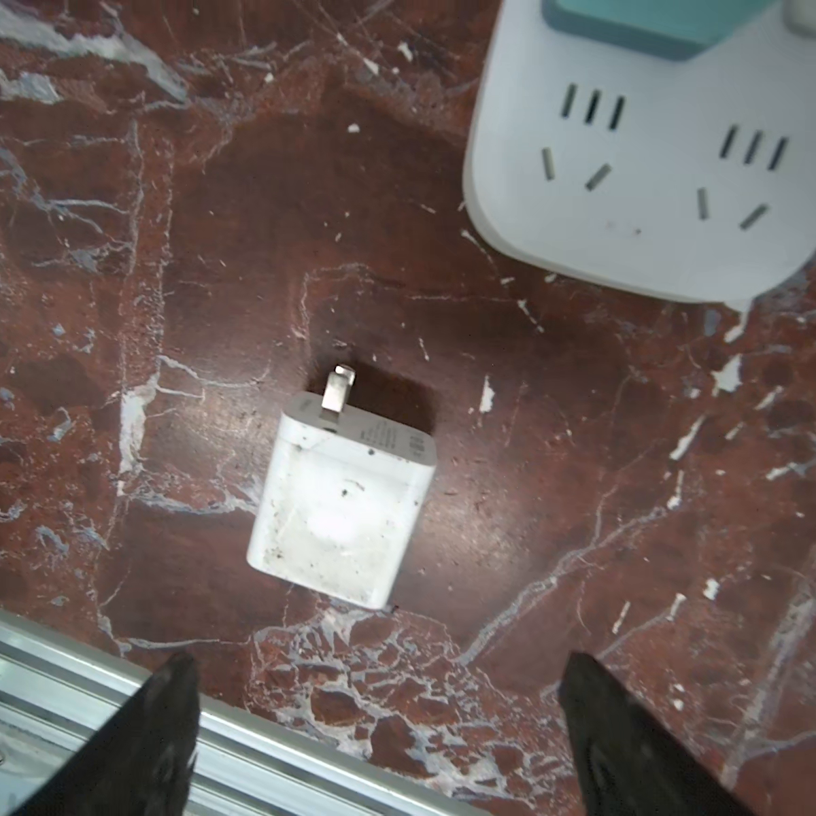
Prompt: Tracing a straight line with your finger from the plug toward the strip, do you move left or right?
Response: right

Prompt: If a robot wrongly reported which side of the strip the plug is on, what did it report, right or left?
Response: right

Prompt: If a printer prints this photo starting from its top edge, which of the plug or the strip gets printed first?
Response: the strip

